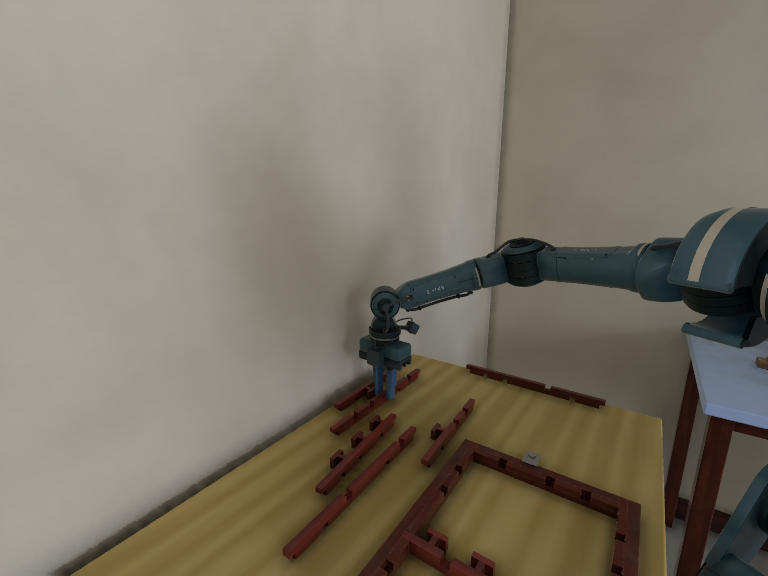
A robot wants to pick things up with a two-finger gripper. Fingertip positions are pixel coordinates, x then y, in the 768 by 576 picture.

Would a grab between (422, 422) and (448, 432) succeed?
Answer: No

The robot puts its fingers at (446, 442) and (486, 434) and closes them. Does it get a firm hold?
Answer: No

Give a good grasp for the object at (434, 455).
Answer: [[426, 438], [465, 430]]

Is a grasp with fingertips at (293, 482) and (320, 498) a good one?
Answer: No

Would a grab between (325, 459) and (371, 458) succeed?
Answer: Yes

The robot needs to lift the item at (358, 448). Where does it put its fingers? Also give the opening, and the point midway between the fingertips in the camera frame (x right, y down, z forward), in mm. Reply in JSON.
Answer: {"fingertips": [[344, 446], [369, 456]], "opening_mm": 55, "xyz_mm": [-49, 293, 680]}

